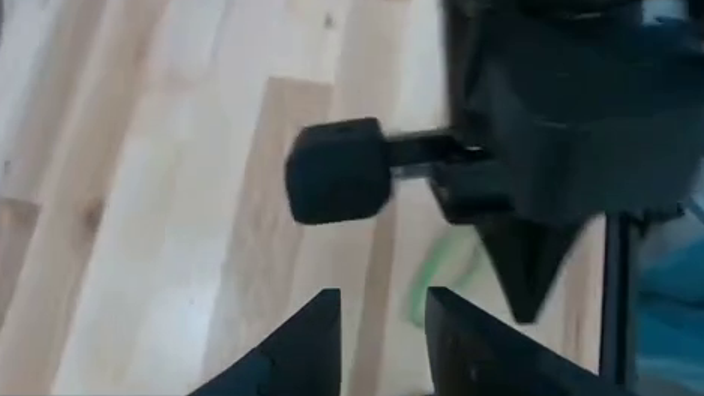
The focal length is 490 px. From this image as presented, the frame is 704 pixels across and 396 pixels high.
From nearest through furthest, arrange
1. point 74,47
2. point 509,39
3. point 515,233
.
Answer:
point 509,39
point 515,233
point 74,47

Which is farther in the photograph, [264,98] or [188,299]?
[264,98]

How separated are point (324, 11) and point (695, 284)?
2.572 ft

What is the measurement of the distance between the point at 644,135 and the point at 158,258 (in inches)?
10.91

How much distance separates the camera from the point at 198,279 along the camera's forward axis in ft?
0.991

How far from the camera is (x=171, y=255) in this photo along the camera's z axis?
1.008 feet

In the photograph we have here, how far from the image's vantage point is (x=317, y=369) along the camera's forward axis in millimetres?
68

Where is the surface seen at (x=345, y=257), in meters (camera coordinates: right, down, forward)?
(-0.004, 0.037, 0.304)

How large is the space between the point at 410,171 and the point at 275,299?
14.3cm

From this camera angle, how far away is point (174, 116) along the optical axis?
1.103 feet

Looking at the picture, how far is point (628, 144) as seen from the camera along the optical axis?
0.115 metres

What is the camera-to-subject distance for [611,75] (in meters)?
0.124

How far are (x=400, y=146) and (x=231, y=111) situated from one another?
179mm

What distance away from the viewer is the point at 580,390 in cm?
6.1

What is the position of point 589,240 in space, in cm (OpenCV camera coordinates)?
(14.8, 2.7, 30.3)

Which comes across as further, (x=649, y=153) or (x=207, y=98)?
(x=207, y=98)

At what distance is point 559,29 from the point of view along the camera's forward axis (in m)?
0.144

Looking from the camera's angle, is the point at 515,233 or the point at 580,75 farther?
the point at 515,233

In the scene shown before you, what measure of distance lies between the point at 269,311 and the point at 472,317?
0.225m

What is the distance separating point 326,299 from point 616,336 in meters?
0.256

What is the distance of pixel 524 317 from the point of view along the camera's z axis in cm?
22.2

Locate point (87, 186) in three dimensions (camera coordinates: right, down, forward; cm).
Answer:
(-17.7, -0.7, 32.3)

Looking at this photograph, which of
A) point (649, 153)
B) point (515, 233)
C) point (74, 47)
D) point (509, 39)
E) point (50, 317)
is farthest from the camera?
point (74, 47)
